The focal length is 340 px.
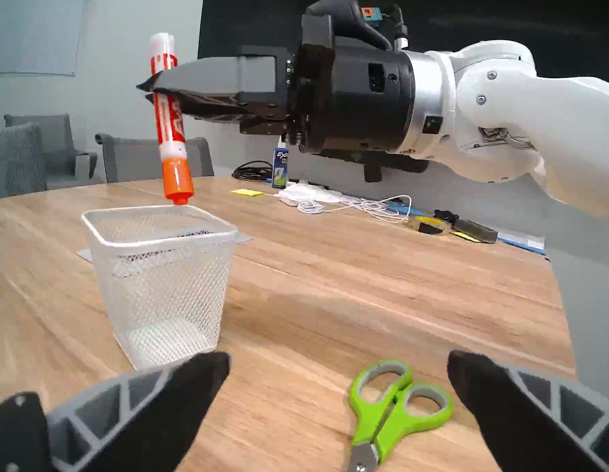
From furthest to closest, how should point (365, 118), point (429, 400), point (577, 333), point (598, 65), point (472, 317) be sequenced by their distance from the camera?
point (577, 333) > point (598, 65) > point (472, 317) > point (429, 400) > point (365, 118)

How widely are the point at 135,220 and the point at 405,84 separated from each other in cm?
23.4

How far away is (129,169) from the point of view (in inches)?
42.39

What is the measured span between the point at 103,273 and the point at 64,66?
265.7 centimetres

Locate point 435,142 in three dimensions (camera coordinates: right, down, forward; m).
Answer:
(0.096, -0.071, 0.241)

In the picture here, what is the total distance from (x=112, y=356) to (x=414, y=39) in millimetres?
1098

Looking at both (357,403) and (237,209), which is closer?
(357,403)

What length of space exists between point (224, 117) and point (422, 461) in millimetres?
275

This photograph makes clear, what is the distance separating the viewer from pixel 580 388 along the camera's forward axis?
0.208 ft

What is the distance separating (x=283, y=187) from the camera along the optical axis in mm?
1241

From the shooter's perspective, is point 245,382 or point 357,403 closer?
point 357,403

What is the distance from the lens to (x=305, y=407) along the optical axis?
0.231 metres

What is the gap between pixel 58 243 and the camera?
0.487 m

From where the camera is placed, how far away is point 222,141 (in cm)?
159.4

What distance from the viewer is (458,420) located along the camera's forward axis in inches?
8.87

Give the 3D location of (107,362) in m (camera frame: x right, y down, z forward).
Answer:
(-0.160, 0.099, 0.255)

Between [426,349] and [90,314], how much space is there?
33.8 centimetres

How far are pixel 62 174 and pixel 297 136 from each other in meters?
2.538

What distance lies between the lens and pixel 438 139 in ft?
0.784

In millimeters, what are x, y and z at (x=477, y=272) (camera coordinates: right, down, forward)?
(312, 62, 564)

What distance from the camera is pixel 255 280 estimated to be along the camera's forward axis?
17.13 inches

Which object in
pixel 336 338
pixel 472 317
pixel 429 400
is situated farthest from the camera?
pixel 472 317

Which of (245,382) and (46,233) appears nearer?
(245,382)
